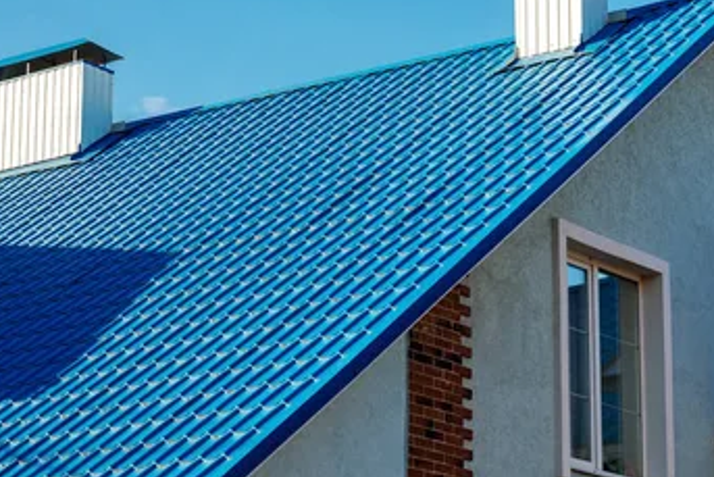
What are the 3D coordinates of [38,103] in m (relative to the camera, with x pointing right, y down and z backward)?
(-3.24, -1.38, -20.10)

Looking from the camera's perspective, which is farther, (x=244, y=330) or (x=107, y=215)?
(x=107, y=215)

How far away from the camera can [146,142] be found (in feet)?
62.8

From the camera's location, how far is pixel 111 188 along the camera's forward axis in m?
17.9

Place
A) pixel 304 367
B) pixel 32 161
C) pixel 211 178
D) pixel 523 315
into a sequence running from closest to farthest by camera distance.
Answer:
pixel 304 367
pixel 523 315
pixel 211 178
pixel 32 161

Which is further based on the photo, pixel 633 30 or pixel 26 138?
pixel 26 138

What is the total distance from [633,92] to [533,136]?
929mm

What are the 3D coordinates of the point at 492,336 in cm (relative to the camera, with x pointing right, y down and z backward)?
(95, 68, -1366)

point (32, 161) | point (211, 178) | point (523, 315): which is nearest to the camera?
point (523, 315)

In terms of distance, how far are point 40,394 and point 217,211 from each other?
3030 mm

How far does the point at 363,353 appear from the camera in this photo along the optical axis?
1172cm

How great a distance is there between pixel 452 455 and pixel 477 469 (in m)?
0.31

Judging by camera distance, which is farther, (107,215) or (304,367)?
(107,215)

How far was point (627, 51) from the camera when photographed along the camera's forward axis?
16434 mm

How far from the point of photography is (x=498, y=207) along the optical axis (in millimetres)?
13310

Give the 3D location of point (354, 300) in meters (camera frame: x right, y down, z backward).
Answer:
(-0.01, 0.40, -12.63)

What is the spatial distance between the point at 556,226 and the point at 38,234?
5032mm

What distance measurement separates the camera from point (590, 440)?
14616 mm

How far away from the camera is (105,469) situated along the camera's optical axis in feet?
37.6

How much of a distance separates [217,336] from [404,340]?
1.26 metres

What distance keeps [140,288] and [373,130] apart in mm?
2968

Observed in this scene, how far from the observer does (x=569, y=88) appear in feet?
52.3

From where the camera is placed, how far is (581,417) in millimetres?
14644
